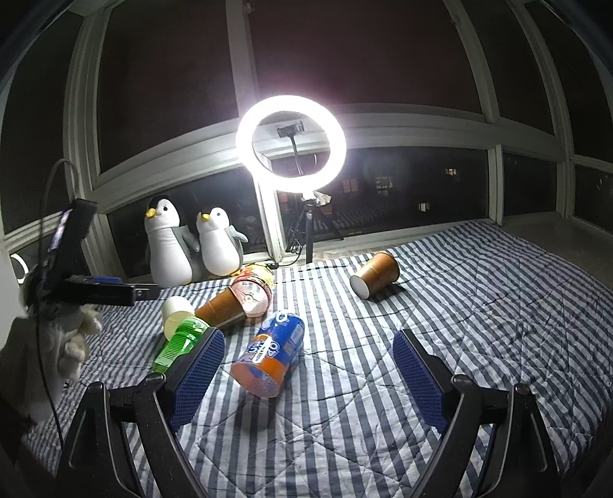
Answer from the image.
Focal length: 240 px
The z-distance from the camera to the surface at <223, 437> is 21.8 cm.
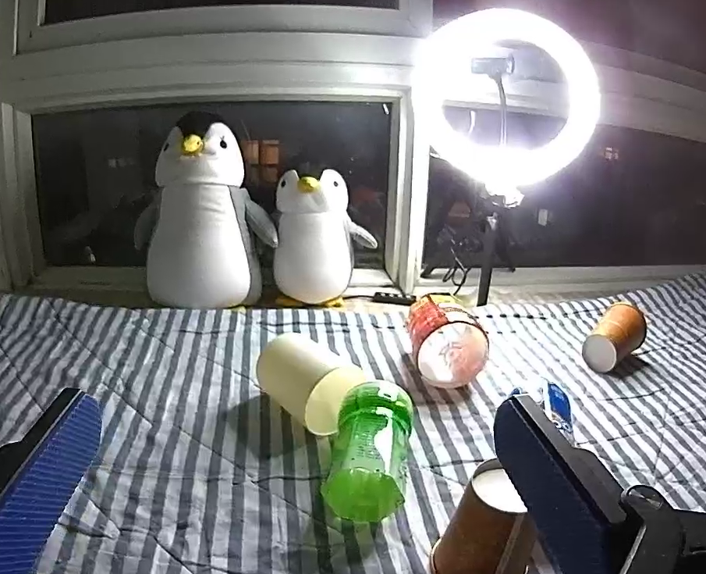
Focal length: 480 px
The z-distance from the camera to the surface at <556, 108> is 73.1 cm.
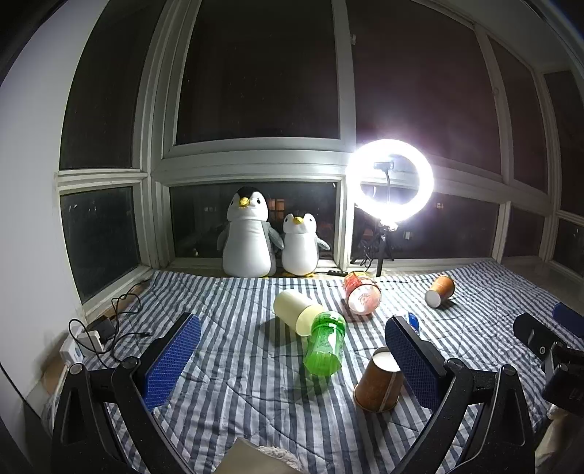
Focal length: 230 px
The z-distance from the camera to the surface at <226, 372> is 33.3 cm.
